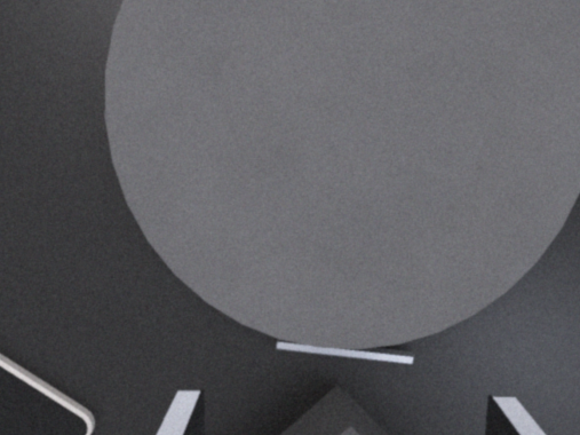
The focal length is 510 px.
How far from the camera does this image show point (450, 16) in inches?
11.03

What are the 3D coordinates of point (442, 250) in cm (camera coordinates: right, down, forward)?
(8.8, 1.9, 29.3)

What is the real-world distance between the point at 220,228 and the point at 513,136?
0.172 metres

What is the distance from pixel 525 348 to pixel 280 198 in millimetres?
179

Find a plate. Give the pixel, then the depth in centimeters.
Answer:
(351,131), 28.7 centimeters

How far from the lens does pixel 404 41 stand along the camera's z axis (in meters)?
0.281

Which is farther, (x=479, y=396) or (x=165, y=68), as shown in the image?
(x=479, y=396)

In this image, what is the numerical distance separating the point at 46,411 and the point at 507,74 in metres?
0.326

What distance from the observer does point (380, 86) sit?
0.931 ft

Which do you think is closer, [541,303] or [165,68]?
[165,68]

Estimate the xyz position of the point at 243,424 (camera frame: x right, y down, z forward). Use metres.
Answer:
(-0.029, 0.127, 0.312)

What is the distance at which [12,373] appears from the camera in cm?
29.4

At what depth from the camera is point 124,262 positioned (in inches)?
11.64

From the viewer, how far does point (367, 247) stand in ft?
0.970

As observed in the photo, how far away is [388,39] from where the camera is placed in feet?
0.920

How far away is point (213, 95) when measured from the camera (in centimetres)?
28.0

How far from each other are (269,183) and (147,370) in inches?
5.28
